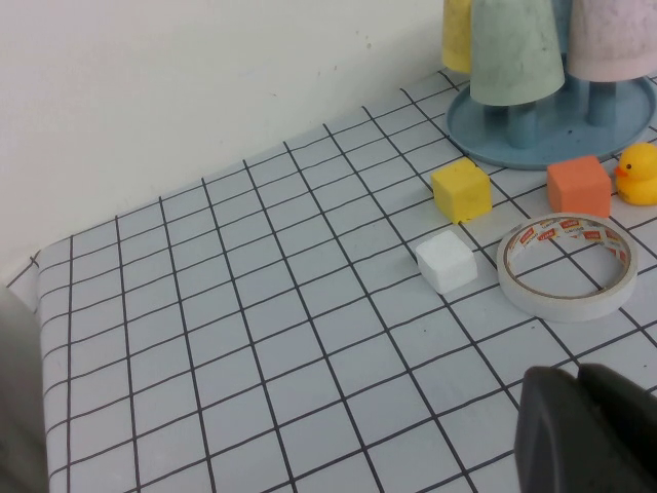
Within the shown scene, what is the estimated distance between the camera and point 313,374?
438mm

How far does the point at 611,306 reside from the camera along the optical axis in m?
0.409

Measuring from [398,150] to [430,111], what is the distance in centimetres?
7.0

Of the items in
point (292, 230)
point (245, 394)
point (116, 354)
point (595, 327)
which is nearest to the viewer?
point (595, 327)

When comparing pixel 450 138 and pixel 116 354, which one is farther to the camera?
pixel 450 138

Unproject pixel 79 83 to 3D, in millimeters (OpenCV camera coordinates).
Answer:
(-228, -153, 572)

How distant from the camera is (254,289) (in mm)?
519

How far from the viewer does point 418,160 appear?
1.942 ft

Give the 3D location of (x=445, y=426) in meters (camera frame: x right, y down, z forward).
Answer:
(0.070, 0.107, 0.383)

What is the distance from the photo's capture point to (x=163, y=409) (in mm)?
449

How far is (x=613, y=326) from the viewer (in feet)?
1.332

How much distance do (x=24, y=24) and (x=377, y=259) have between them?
1.170 feet

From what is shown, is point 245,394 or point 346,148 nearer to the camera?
point 245,394

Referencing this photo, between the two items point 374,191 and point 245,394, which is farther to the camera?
point 374,191

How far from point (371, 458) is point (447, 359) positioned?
0.084 meters

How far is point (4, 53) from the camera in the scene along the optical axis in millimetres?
536

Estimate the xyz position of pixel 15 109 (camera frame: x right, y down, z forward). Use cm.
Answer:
(-28.2, -12.8, 56.5)

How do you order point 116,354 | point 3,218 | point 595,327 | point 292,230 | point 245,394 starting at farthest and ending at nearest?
point 3,218 > point 292,230 > point 116,354 > point 245,394 > point 595,327

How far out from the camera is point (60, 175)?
2.008ft

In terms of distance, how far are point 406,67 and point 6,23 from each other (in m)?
0.387

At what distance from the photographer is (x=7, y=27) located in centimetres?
52.6

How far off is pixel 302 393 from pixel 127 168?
0.331 m

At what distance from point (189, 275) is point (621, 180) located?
361 mm
